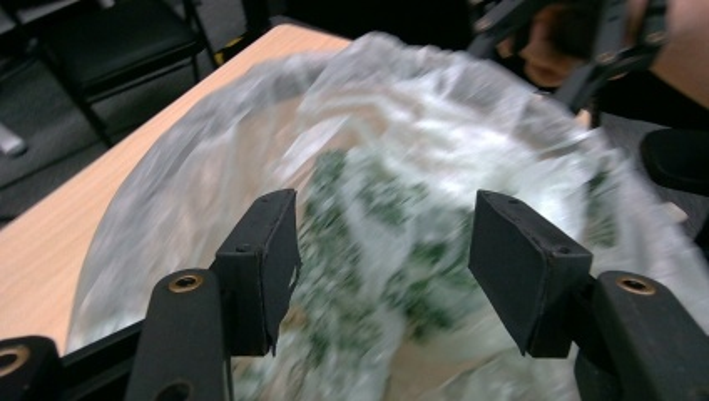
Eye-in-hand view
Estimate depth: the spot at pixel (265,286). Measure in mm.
75 mm
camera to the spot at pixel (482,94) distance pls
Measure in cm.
18.5 cm
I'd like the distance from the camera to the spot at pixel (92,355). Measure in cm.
6.2 cm
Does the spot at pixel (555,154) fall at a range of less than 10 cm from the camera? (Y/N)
N
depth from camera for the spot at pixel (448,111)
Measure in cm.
18.3 cm
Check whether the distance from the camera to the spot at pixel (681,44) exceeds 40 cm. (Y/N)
N
